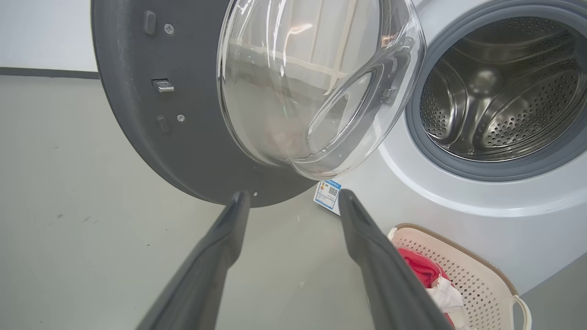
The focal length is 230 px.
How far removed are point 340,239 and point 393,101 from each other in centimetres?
45.8

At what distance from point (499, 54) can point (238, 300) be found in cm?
87.4

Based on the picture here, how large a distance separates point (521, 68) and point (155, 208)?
41.90 inches

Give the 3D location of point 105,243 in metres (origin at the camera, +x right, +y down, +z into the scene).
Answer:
(-0.475, 0.218, 0.549)

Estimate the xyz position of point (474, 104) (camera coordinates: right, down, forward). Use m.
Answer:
(0.544, -0.158, 0.660)

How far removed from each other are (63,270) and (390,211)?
802mm

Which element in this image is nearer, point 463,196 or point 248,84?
point 248,84

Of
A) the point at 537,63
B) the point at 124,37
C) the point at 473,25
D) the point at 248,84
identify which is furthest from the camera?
the point at 537,63

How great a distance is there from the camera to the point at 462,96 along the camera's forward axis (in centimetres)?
66.8

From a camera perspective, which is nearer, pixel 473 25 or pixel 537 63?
pixel 473 25

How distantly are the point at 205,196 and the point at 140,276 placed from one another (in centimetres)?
37.4

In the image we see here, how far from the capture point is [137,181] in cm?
73.5

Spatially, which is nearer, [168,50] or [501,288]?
[168,50]

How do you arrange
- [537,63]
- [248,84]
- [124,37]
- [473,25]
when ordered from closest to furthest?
[124,37] < [248,84] < [473,25] < [537,63]

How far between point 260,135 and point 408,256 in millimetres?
456

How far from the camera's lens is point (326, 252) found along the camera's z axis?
2.045ft

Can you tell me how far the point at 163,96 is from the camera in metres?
0.21

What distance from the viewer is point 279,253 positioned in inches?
23.70

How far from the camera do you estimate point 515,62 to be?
0.54m

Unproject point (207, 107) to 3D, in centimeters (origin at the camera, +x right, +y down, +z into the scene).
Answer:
(-9.0, -5.3, 23.5)

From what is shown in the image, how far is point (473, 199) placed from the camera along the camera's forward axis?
0.49 meters

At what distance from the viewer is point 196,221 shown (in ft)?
2.12

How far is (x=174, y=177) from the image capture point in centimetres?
26.2
